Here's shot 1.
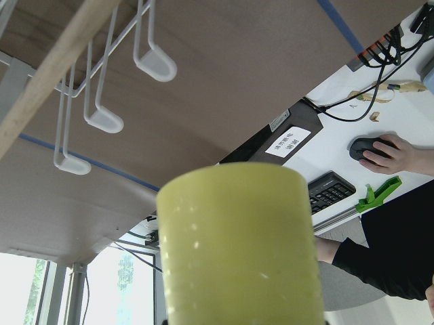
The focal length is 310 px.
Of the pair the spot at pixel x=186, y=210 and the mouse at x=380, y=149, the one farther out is the mouse at x=380, y=149.
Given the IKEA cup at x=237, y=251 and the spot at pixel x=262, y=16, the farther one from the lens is the spot at pixel x=262, y=16.
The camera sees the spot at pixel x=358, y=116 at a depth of 0.665 m.
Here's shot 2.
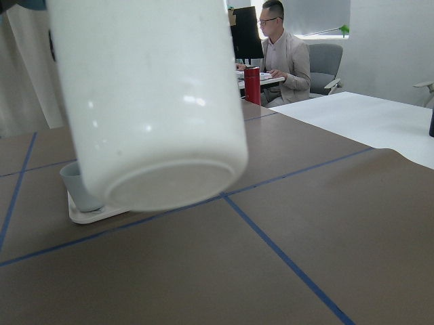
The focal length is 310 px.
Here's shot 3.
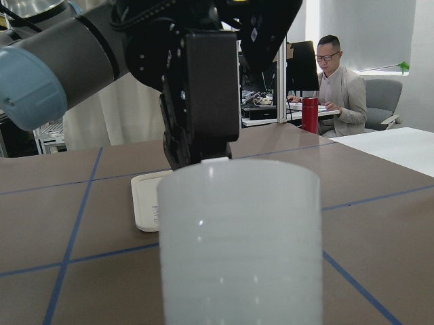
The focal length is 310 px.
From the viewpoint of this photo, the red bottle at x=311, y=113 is 1.273 m away.
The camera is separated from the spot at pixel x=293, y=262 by 0.138 m.
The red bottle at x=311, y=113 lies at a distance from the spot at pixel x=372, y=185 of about 0.608 m.
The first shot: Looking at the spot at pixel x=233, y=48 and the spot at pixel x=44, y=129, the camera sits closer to the spot at pixel x=233, y=48.
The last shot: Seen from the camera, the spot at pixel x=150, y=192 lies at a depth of 0.767 m.
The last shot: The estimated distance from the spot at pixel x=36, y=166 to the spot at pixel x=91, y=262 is 0.698 m.
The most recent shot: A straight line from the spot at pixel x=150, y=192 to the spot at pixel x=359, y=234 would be 0.472 m long.
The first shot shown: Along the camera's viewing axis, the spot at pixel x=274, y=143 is 0.590 m out.
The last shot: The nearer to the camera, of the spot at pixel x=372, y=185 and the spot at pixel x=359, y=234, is the spot at pixel x=359, y=234.
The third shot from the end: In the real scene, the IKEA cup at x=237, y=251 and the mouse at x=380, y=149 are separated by 0.709 m, point to point.
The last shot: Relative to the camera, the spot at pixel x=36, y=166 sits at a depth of 1.061 m.
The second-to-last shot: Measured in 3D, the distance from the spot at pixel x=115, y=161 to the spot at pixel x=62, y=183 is 0.685 m.
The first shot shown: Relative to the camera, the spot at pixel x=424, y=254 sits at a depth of 0.944 m.
